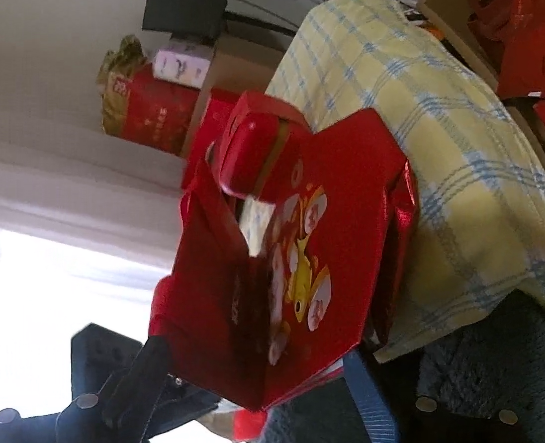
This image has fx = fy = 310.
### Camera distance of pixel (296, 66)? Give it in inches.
12.5 in

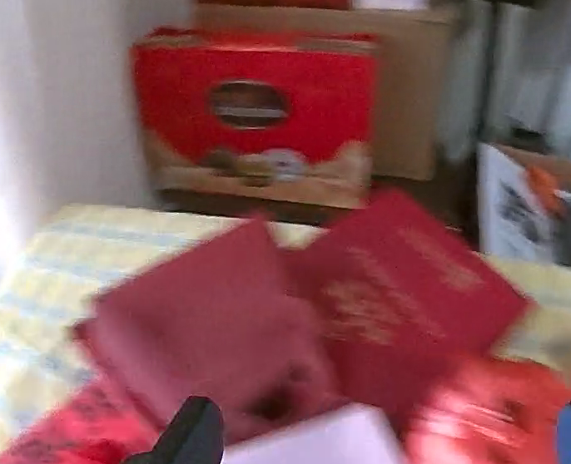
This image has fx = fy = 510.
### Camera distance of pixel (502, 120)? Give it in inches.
39.0 in

